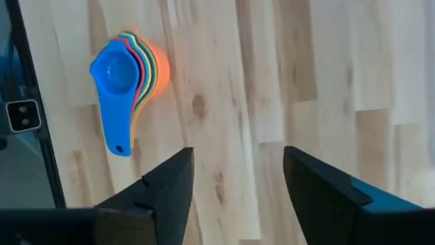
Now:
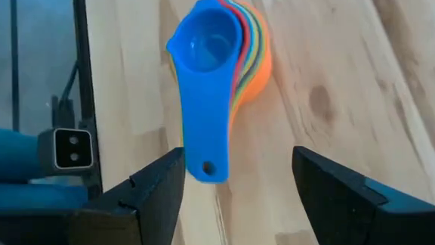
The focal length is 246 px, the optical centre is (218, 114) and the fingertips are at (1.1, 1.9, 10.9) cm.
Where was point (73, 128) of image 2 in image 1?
[21, 99]
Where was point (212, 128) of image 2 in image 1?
[121, 128]
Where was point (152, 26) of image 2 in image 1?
[81, 19]
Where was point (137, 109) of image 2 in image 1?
[74, 87]
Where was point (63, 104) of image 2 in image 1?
[9, 80]
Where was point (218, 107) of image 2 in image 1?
[124, 117]
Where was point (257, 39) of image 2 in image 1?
[150, 76]
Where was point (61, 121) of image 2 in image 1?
[9, 94]
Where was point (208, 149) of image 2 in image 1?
[118, 138]
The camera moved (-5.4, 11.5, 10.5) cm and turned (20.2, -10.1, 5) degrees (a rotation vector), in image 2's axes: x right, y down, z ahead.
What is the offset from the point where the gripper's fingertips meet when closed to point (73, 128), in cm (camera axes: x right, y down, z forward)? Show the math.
In image 1: (21, 99)
Lens distortion: small
Corrected for the turn = (21, 99) rotated by (-20.2, 10.1, -5) degrees = (80, 199)
Shift in y = 199 − 128 = 71 px
Pixels from centre = 199 − 114 = 85 px
Depth = (focal length × move down − pixels from centre × move ahead) / shift = (246 × 11.5 − 85 × 10.5) / 71 = (2829 − 892.5) / 71 = 1936.5 / 71 = 27.3 cm
Right of the camera ≈ -16.3 cm
Down from the camera ≈ 1.6 cm
Offset = (right, down, depth) − fingertips = (-16.3, 1.6, 27.3) − (1.1, 1.9, 10.9) = (-17.4, -0.3, 16.4) cm
Would closing now pinch that exact spot? no
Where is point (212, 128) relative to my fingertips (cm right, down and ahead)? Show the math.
In image 1: (121, 128)
Lens distortion: small
Corrected for the turn = (121, 128) rotated by (-20.2, 10.1, -5) degrees = (168, 225)
Shift in y = 225 − 128 = 97 px
Pixels from centre = 225 − 114 = 111 px
Depth = (focal length × move down − pixels from centre × move ahead) / shift = (246 × 11.5 − 111 × 10.5) / 97 = (2829 − 1165.5) / 97 = 1663.5 / 97 = 17.1 cm
Right of the camera = (x − centre x) × depth / focal length = (212 − 218) × 17.1 / 246 = -0.4 cm
Down from the camera = (y − centre y) × depth / focal length = (128 − 114) × 17.1 / 246 = 1.0 cm
Offset = (right, down, depth) − fingertips = (-0.4, 1.0, 17.1) − (1.1, 1.9, 10.9) = (-1.5, -0.9, 6.2) cm
Would closing now pinch that exact spot? no
